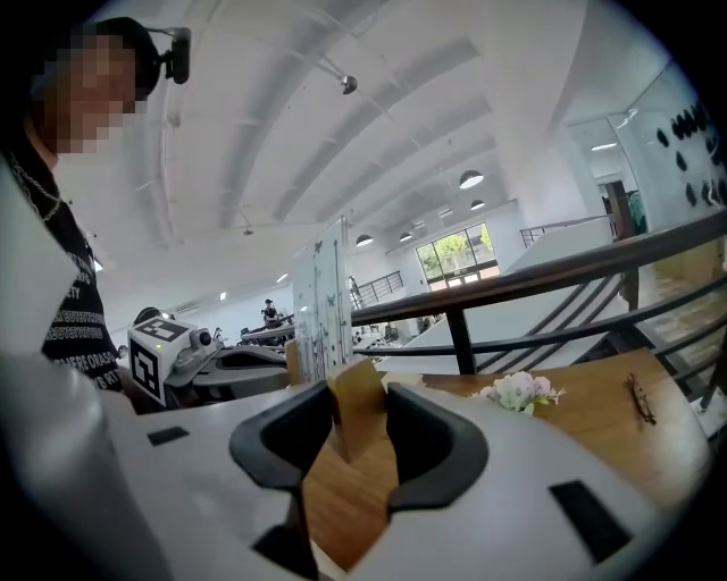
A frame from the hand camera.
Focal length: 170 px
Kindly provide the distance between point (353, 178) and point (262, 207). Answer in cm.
237 cm
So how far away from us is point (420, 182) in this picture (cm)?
439 cm
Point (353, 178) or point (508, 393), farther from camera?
Point (353, 178)
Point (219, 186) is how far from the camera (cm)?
223 cm
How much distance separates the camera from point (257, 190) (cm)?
292 cm
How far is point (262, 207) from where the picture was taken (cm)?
356 cm
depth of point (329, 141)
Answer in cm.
246 cm
